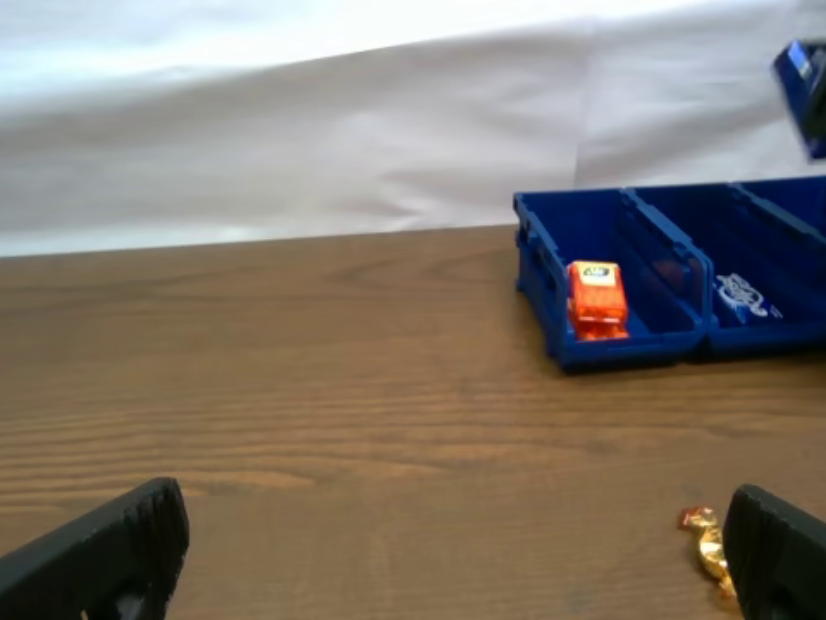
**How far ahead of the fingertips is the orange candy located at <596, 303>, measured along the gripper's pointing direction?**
Something like 299 mm.

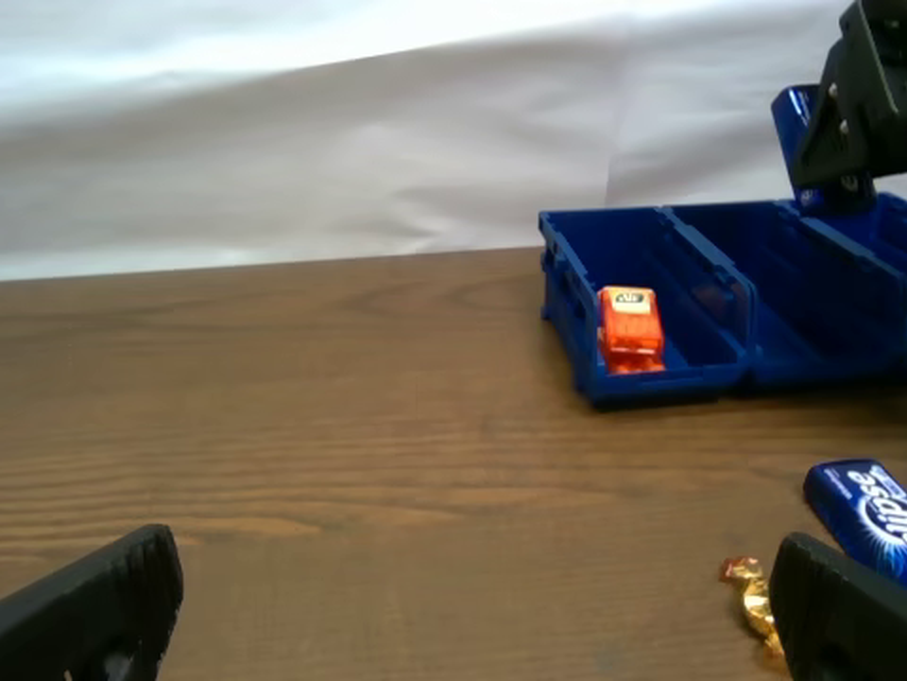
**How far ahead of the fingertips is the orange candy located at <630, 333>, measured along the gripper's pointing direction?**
Something like 299 mm.

